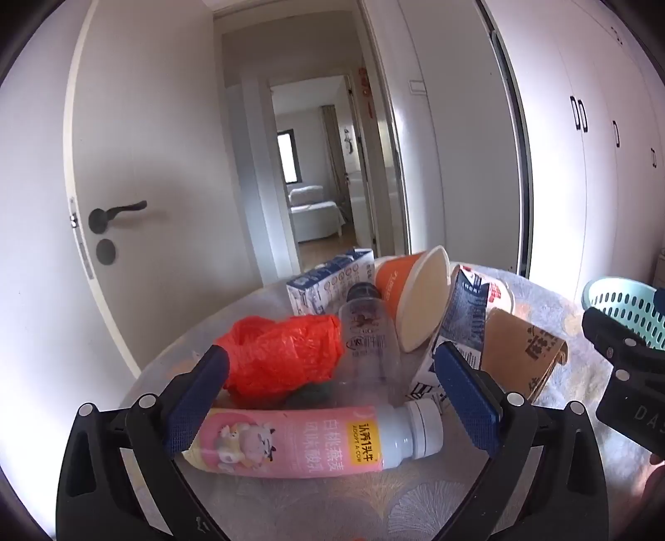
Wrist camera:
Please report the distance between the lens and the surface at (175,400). I'd estimate 0.2 feet.
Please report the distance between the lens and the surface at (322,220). I'd estimate 13.1 feet.
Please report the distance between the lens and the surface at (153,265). I'd estimate 1.8 feet.
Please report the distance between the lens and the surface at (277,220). I'd estimate 7.9 feet.
